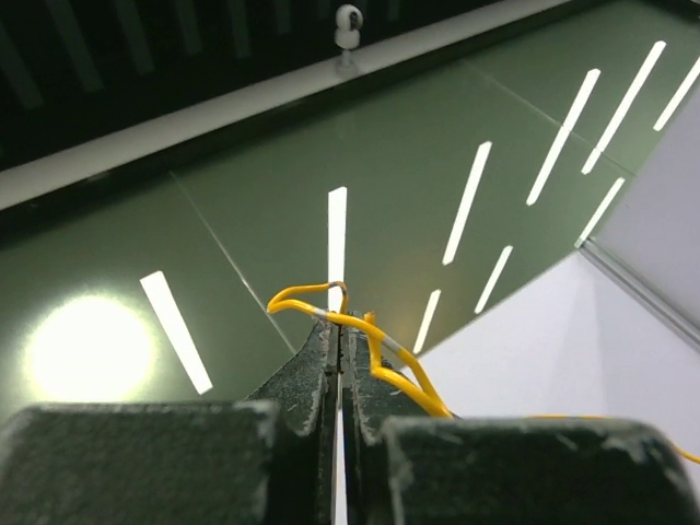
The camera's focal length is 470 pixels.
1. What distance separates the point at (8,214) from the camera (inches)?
46.1
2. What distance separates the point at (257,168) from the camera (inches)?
54.9
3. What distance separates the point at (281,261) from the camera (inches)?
47.5
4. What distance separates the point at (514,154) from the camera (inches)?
58.8
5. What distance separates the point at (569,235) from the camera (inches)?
51.6
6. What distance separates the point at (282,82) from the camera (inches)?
59.8
